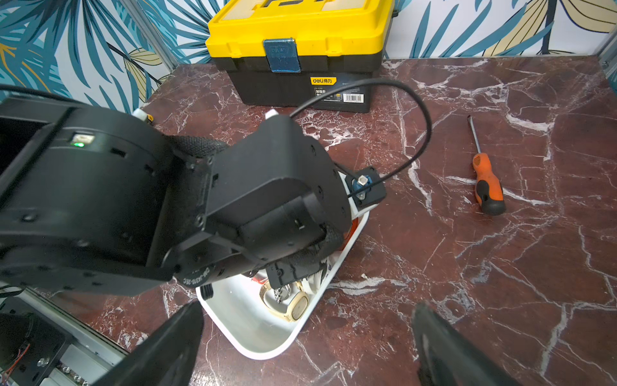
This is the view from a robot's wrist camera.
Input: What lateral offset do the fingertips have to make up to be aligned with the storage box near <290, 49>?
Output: left by 0.027 m
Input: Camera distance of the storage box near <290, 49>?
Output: about 0.392 m
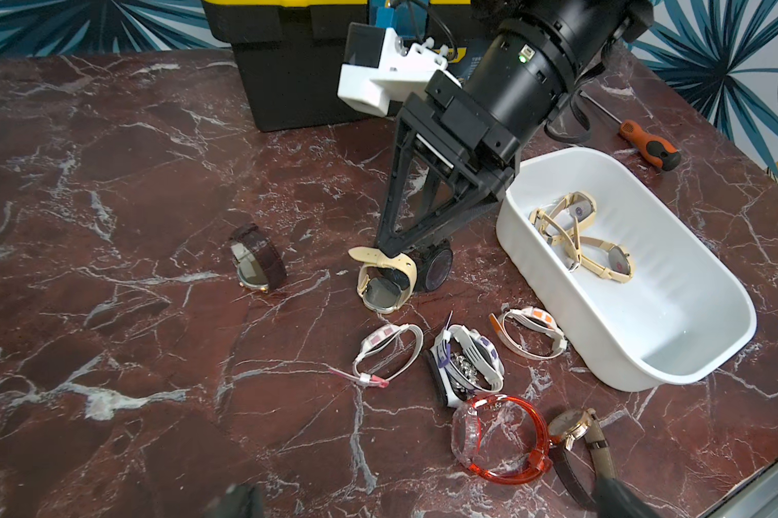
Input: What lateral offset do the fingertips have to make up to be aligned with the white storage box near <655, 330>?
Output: right by 0.241 m
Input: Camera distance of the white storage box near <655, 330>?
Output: about 0.363 m
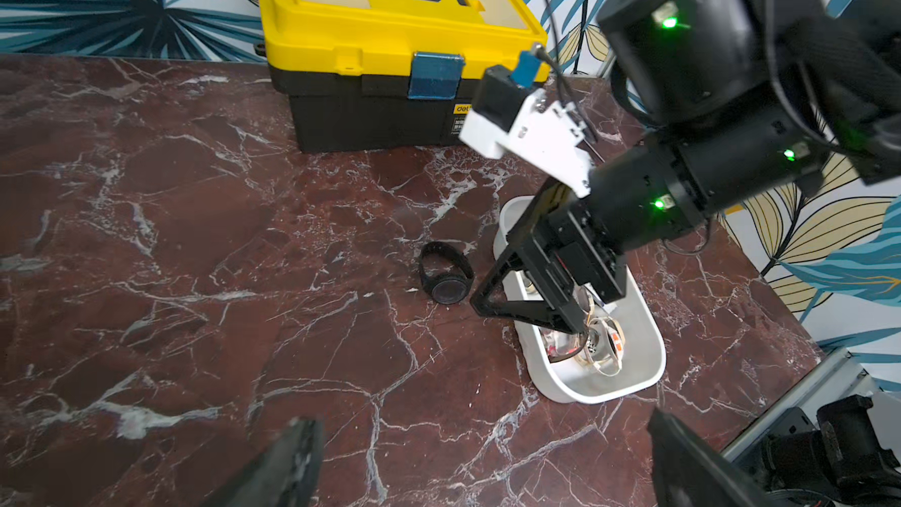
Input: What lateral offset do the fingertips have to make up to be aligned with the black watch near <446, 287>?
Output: left by 0.043 m
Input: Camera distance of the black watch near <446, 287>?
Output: about 0.386 m
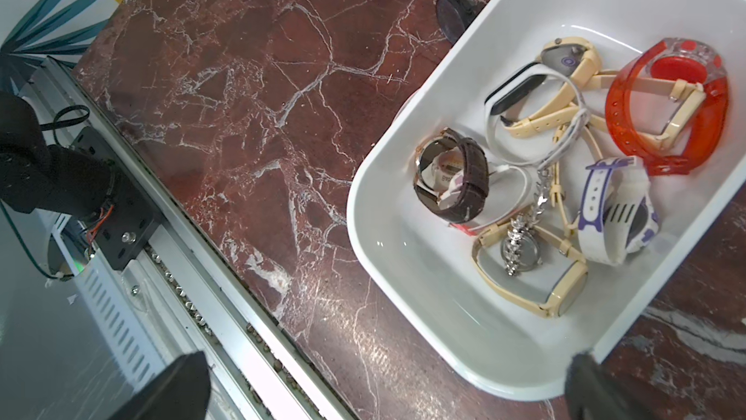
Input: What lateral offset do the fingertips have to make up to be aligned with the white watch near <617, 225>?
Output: right by 0.142 m
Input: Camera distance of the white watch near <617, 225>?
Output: about 0.223 m
